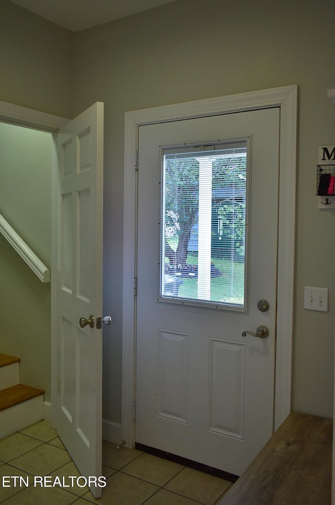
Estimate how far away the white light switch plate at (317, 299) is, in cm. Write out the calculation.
Opposite edges: (316, 287), (316, 311)
Actual size ≈ 11.5 cm
Size in the image = 311 - 287 = 24 px
Focal length ≈ 440 px
Depth = focal length * actual size / size in the image = 440 * 11.5 / 24 = 210.8 cm
